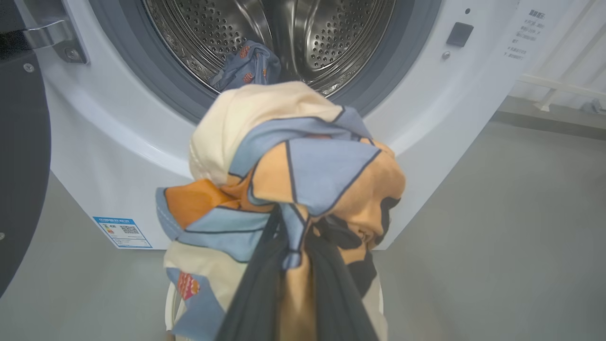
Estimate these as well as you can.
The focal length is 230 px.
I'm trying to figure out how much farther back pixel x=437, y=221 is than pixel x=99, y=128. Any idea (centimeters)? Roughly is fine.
about 37cm

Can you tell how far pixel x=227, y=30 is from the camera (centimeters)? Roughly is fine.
about 50cm

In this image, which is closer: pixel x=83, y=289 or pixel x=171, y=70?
pixel x=171, y=70

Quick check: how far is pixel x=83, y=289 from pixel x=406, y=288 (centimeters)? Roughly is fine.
about 62cm

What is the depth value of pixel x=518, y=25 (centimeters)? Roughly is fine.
about 21cm

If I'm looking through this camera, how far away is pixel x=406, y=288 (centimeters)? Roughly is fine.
about 48cm

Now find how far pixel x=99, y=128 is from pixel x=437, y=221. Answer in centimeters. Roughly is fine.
about 73cm

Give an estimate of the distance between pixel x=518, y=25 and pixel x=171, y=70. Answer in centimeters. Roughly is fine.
about 37cm

